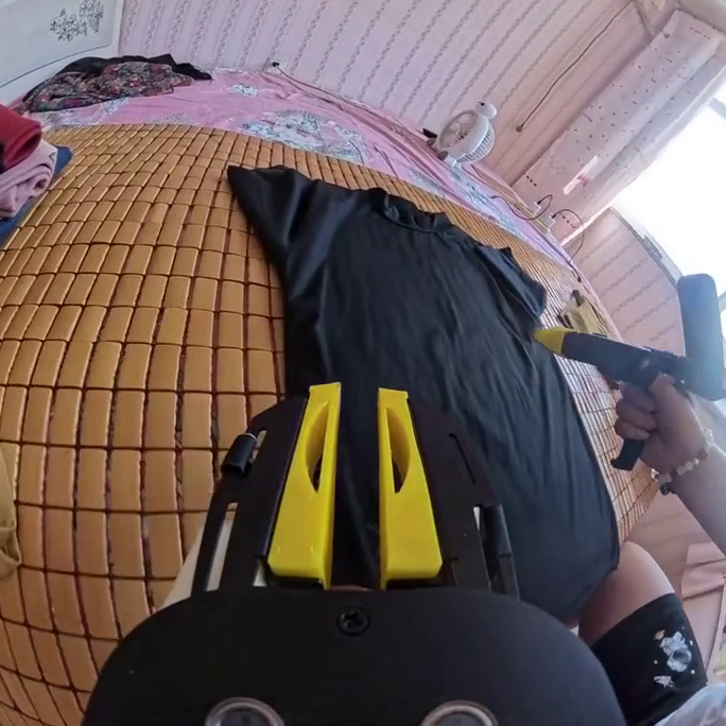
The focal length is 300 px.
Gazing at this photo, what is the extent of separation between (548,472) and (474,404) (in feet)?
0.44

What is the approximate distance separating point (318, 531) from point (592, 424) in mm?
563

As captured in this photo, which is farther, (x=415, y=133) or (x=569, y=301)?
(x=415, y=133)

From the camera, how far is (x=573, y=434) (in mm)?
369

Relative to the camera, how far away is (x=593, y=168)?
1.25 meters

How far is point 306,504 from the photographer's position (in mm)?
71

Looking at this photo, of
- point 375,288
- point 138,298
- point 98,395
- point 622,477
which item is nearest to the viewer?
point 98,395

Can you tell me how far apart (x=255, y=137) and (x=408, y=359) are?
1.776ft

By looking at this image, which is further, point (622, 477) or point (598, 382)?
point (598, 382)

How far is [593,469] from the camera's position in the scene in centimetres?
35.3

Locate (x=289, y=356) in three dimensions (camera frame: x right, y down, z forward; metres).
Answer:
(-0.059, -0.006, 0.237)

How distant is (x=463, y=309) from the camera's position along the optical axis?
0.41 meters

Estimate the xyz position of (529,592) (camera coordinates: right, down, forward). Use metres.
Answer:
(0.163, 0.220, 0.209)

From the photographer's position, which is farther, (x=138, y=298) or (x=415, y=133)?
(x=415, y=133)

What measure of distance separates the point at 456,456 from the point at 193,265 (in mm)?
274

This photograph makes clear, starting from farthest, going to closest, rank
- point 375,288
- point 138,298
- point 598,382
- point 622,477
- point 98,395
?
1. point 598,382
2. point 622,477
3. point 375,288
4. point 138,298
5. point 98,395

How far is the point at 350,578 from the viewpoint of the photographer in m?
0.16

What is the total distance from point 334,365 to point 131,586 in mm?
218

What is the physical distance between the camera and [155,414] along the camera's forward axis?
0.549 ft

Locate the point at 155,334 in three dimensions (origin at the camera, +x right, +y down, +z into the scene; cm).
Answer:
(-15.9, -2.4, 19.8)

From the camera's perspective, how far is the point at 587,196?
1292 mm

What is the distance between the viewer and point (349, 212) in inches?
16.28

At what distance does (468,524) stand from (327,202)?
1.342 ft
